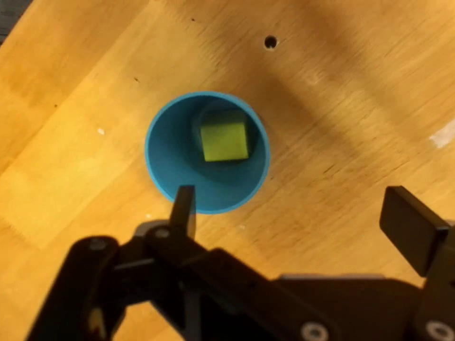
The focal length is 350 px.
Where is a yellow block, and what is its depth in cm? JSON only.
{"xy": [224, 142], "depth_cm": 25.9}
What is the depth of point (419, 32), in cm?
24.1
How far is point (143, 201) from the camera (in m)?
0.322
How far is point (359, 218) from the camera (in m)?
0.289
